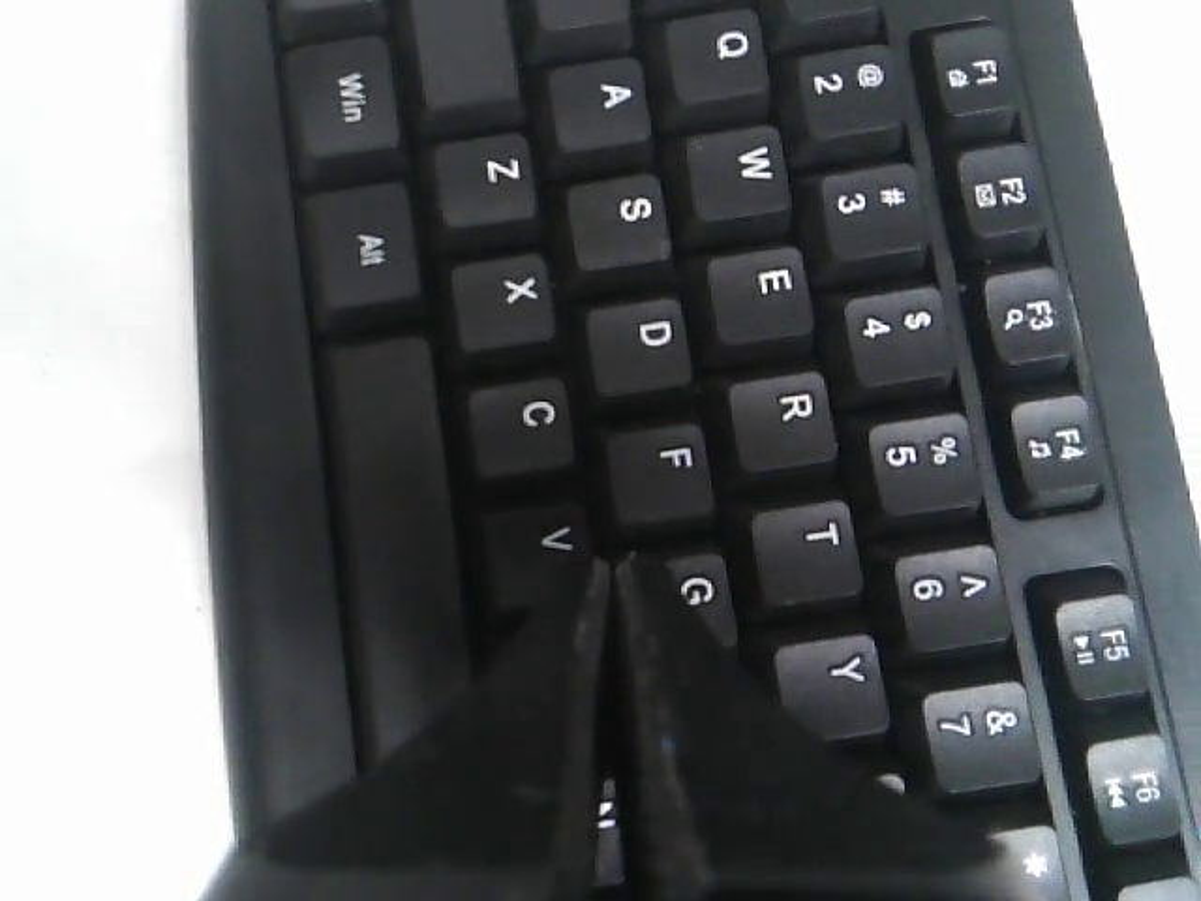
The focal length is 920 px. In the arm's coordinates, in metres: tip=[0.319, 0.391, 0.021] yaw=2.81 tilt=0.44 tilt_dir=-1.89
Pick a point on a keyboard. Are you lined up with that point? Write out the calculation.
Keyboard: at (747, 291)
Going straight down, the gripper lands at: (608, 657)
Error right in the picture ~ 0.020 m
Error up in the picture ~ 0.053 m
Picture right, in the arm's axes = (cos(yaw), sin(yaw)) = (cos(2.81), sin(2.81)) = (-0.946, 0.326)
Picture up, in the arm's axes = (-sin(yaw), cos(yaw)) = (-0.326, -0.946)
Move = error right * picture right + error up * picture up = 0.020 * (-0.946, 0.326) + 0.053 * (-0.326, -0.946) = (-0.036, -0.044) m
New position = tip + move = (0.319, 0.391) + (-0.036, -0.044) = (0.283, 0.347) m
Distance to move = sqrt((-0.036)**2 + (-0.044)**2) = 0.057 m
Lined up (within 0.02 m)? 0.057 >= 0.02, so no
